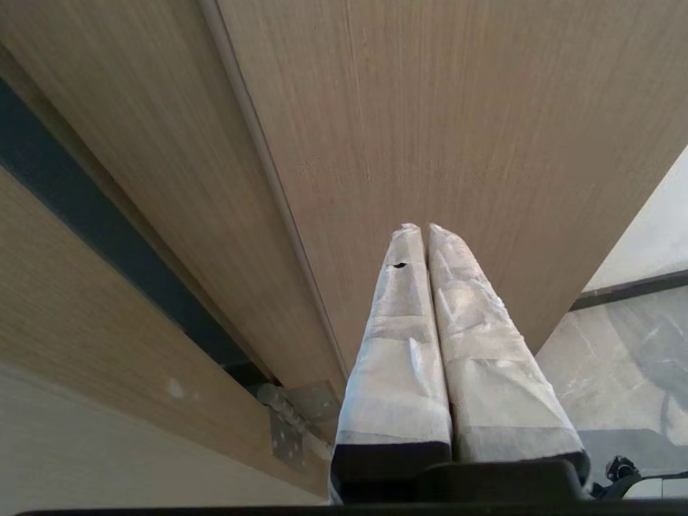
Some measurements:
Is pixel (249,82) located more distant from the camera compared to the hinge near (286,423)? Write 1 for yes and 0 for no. 0
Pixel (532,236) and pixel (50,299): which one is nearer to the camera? pixel (50,299)
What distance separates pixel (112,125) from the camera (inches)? 7.5
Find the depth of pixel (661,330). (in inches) 28.2
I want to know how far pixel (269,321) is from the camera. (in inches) 14.1
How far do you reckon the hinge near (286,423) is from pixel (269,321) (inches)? 9.0
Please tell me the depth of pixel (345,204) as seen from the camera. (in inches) 8.3
